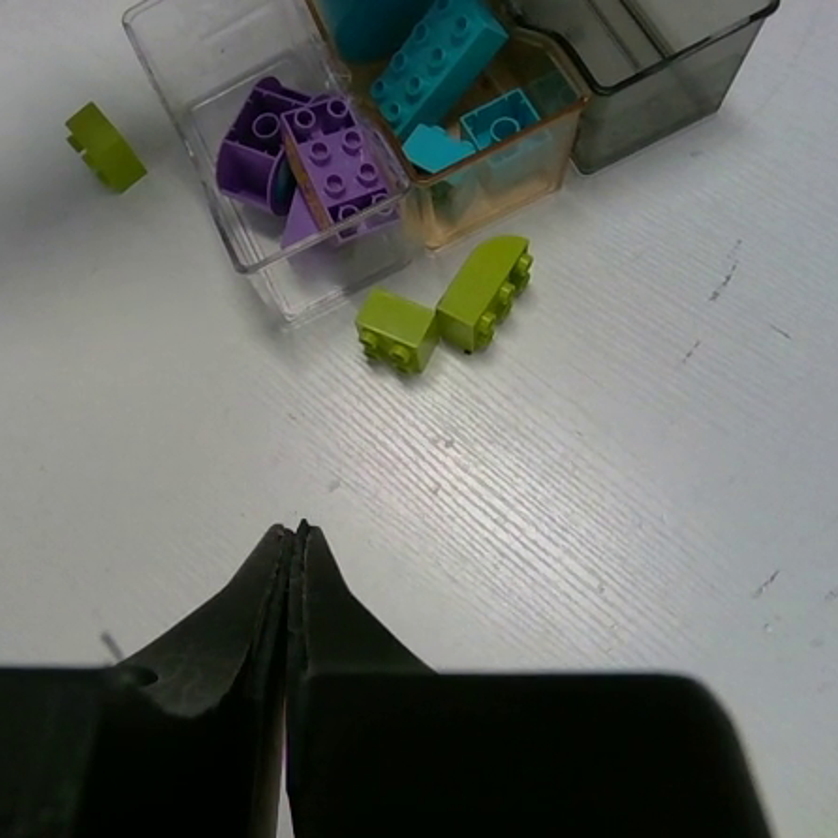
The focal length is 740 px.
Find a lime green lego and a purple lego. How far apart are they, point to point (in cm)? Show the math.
Lime green lego: at (94, 139), depth ≈ 37.8 cm
Purple lego: at (254, 173), depth ≈ 35.1 cm
Offset across the image ≈ 9.0 cm
Depth offset = 37.8 - 35.1 = 2.7 cm
Total distance = √(offset across the image² + depth offset²) = √(9.0² + 2.7²) = 9.4 cm
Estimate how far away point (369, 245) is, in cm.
33.1
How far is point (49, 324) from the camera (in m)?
0.39
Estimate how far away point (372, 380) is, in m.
0.35
